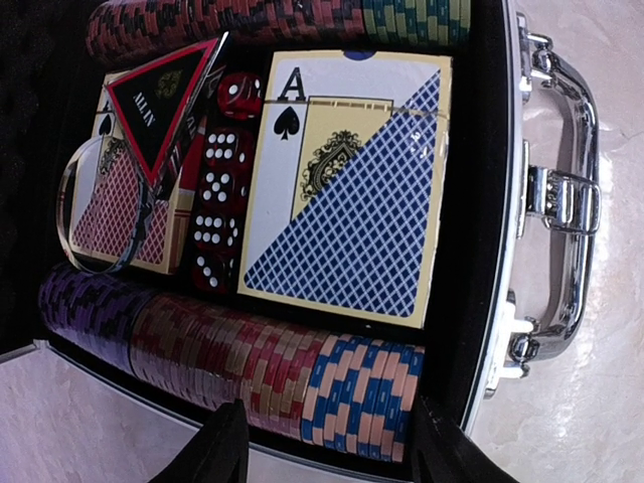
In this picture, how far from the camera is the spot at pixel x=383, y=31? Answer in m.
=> 0.104 m
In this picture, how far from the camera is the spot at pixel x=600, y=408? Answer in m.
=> 0.107 m
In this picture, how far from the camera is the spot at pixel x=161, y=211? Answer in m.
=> 0.131 m
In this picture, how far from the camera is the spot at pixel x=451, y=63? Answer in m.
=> 0.103 m
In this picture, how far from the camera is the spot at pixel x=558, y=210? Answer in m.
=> 0.097 m
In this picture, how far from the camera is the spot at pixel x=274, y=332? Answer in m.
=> 0.110 m
